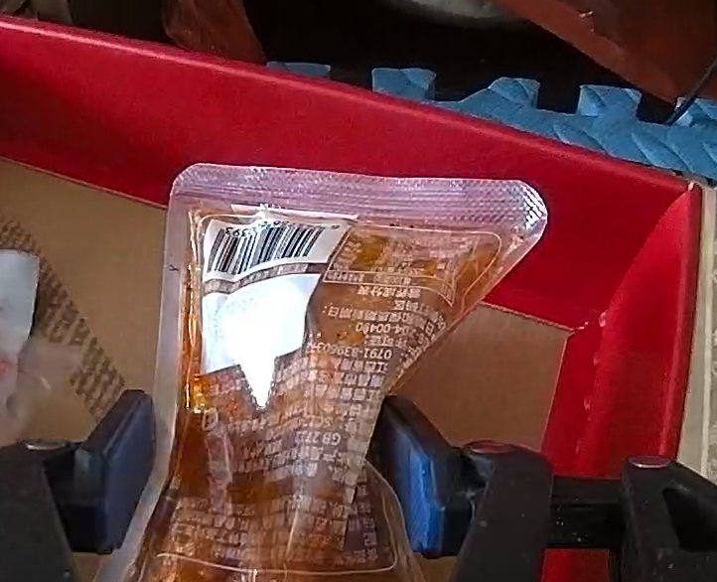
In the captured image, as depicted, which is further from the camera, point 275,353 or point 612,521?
point 275,353

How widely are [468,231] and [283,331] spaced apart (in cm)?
4.1

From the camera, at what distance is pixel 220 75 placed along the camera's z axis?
8.12 inches

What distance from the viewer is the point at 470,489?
0.101 metres

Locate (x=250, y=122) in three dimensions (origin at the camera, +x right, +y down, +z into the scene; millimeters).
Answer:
(-32, -51, 218)

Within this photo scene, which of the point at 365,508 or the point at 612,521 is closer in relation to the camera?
the point at 612,521

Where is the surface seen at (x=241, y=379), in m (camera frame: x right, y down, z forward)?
(-0.022, 0.017, 0.137)

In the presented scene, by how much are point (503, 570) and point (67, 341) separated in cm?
19.5

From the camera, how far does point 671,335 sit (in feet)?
0.539

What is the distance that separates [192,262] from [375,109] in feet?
0.252

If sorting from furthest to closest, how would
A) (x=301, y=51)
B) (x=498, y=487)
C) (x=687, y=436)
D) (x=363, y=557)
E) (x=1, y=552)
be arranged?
(x=301, y=51) → (x=687, y=436) → (x=363, y=557) → (x=498, y=487) → (x=1, y=552)

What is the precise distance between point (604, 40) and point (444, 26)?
0.278 ft

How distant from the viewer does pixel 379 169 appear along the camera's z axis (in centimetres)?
21.6

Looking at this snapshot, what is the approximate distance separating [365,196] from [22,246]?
6.24 inches

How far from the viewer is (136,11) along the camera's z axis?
329 millimetres

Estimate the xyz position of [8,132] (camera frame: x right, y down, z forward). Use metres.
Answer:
(-0.137, -0.062, 0.264)

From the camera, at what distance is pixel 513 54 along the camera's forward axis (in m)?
0.329

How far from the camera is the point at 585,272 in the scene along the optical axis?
224 mm

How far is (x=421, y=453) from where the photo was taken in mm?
110

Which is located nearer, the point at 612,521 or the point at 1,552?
the point at 1,552

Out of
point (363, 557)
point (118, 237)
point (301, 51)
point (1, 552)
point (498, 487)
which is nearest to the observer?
point (1, 552)

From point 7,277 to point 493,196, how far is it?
16.8 centimetres

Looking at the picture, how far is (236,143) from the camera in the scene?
0.744 ft
